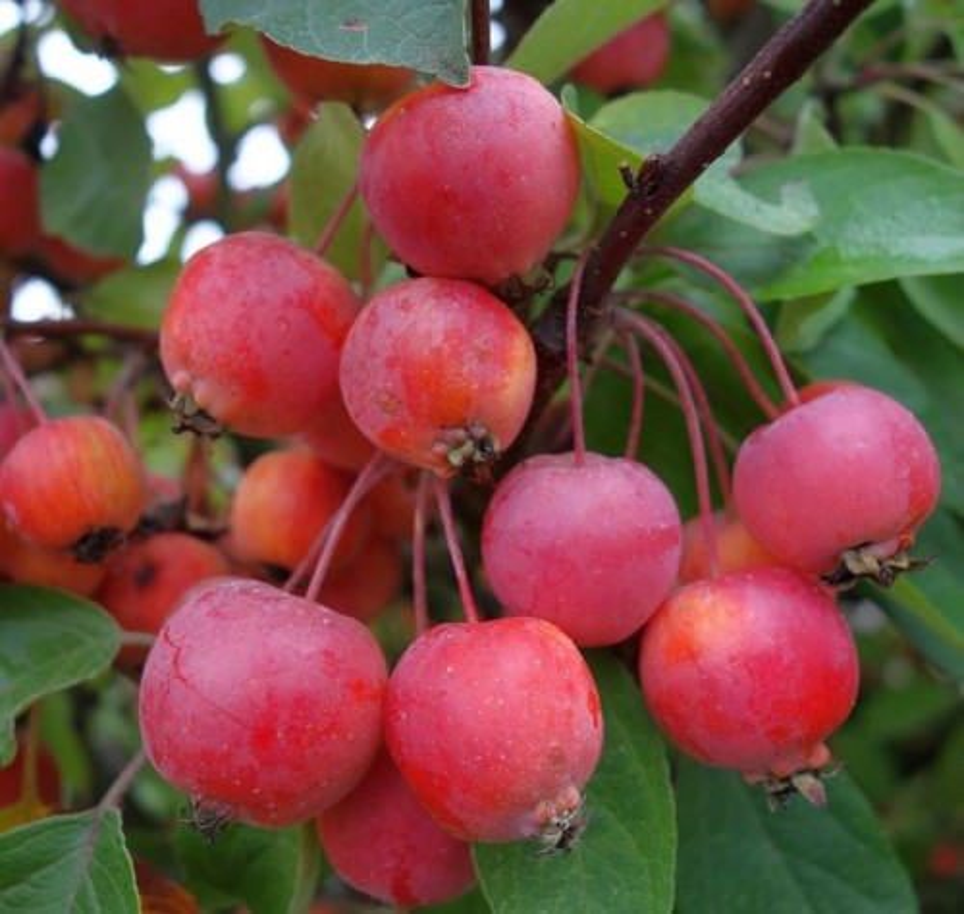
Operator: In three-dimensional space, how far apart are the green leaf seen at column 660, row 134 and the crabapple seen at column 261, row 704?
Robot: 106 mm.
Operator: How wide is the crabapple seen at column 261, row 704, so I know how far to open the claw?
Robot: 29 mm.
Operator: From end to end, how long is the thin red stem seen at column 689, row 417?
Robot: 35 mm.
